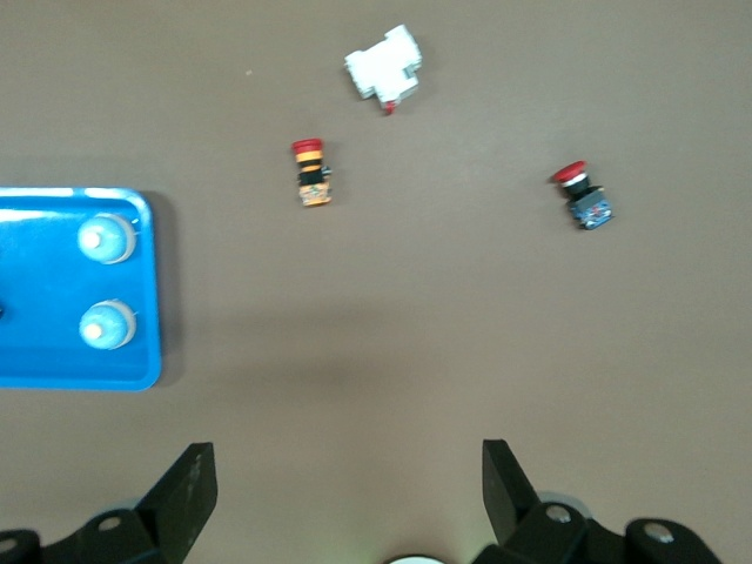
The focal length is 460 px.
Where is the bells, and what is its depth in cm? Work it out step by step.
Location: (102, 236)
Opposite edges: (106, 214), (106, 263)
Size in the image = 263 − 214 = 49 px
Actual size ≈ 6.2 cm
Distance from the camera = focal length × actual size / size in the image = 460 × 6.2 / 49 = 58.2 cm
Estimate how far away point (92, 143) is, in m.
0.584
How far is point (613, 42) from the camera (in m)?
0.529
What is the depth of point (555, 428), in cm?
60.0
